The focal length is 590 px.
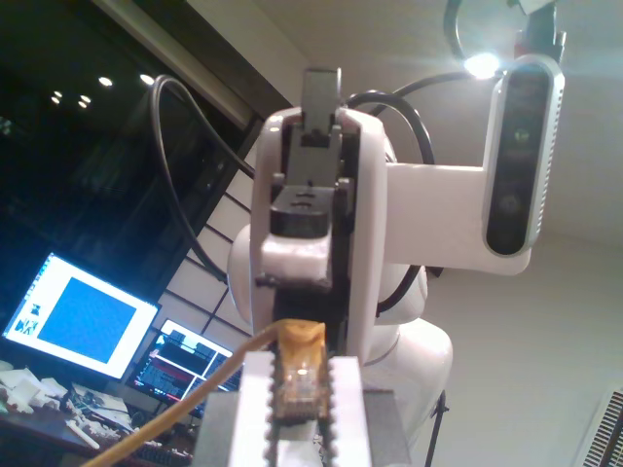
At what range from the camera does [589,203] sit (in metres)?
2.620

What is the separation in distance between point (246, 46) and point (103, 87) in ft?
2.285

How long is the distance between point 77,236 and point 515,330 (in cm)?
207.7

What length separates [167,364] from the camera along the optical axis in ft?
8.022

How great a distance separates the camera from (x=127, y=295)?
2.018 m

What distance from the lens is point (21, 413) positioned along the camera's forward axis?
1.503 metres

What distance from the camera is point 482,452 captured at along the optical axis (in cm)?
256.9

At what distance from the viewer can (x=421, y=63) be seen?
2.405m

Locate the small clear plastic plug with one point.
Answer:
(297,374)

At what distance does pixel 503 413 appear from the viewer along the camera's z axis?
261.6 cm

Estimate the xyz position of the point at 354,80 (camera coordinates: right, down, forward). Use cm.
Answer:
(19.0, -71.2, 268.9)

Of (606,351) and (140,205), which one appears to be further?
(140,205)

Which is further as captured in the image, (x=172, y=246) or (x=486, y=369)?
(x=172, y=246)

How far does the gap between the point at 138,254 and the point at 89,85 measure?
0.815m

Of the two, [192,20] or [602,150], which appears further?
[192,20]

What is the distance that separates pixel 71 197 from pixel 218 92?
84.5cm

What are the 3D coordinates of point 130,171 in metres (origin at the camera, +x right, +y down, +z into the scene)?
(-0.875, -0.319, 2.871)

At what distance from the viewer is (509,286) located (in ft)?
9.665
